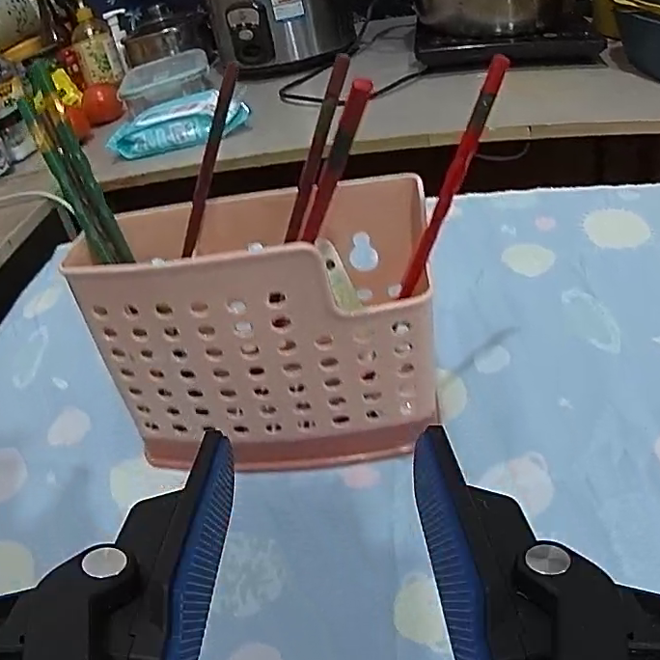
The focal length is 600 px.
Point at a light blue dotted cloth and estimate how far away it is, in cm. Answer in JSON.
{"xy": [627, 376], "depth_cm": 34.5}
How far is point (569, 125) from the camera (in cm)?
61.0
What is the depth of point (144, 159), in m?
0.766
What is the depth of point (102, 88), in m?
0.943
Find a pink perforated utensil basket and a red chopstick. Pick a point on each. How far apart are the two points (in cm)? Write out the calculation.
Pink perforated utensil basket: pixel (235, 337), depth ≈ 29.3 cm
Red chopstick: pixel (499, 63), depth ≈ 27.3 cm
Gap across the image ≈ 18.9 cm
Depth gap = 29.3 - 27.3 = 2.0 cm
Straight-line distance = √(gap across the image² + depth gap²) = √(18.9² + 2.0²) = 19.0 cm
